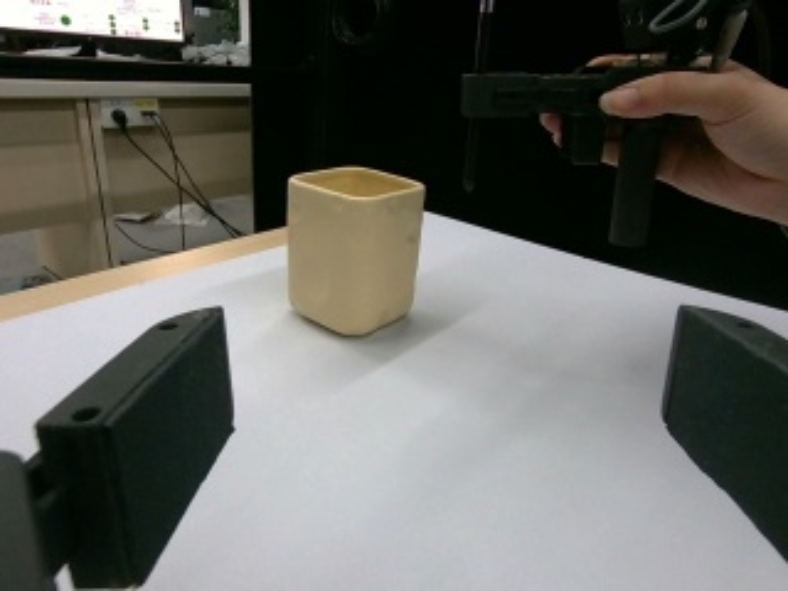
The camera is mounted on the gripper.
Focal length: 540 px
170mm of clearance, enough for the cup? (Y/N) Y.
